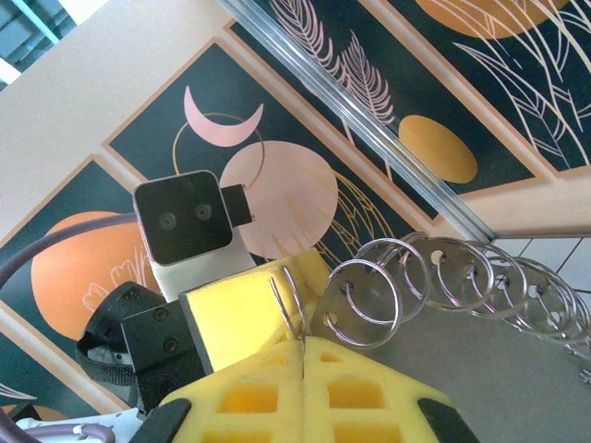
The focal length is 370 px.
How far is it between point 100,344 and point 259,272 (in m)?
0.171

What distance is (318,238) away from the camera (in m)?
0.780

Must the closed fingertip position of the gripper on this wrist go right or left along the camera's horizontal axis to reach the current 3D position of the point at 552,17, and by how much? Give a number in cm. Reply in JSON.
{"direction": "right", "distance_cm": 26.5}

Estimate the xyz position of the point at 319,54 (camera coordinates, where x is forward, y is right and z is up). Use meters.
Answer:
(0.734, 0.048, 0.344)

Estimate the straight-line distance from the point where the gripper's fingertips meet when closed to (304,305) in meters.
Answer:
0.014

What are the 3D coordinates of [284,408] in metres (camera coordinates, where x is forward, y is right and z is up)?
(0.061, -0.002, -0.031)

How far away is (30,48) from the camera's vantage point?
2.307 metres

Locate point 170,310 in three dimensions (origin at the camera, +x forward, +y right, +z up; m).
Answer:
(0.163, -0.056, -0.038)

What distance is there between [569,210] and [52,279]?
92.1cm

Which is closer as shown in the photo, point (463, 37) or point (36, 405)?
point (463, 37)

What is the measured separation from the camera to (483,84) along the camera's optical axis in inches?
19.81

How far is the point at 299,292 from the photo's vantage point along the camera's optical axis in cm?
10.2

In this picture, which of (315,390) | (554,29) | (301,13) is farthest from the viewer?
(301,13)

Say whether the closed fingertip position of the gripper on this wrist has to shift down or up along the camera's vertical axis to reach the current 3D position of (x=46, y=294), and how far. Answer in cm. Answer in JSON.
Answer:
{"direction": "down", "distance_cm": 9.9}

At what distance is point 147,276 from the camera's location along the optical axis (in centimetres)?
72.2

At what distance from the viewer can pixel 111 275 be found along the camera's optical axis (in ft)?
2.335

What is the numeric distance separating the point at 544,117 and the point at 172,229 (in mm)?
509

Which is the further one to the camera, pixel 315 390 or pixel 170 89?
pixel 170 89

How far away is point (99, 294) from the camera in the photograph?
0.706 m

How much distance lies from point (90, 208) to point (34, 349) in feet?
0.936

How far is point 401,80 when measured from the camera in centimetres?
62.1

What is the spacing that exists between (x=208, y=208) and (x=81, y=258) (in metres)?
0.642

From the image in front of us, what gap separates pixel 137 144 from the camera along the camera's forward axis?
72.9cm

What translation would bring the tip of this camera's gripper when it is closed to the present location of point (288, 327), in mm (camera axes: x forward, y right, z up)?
(6, -4, 7)

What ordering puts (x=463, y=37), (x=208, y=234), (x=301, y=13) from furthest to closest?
(x=301, y=13) → (x=463, y=37) → (x=208, y=234)

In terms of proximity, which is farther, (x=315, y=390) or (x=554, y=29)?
(x=554, y=29)

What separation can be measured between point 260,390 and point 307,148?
741 mm
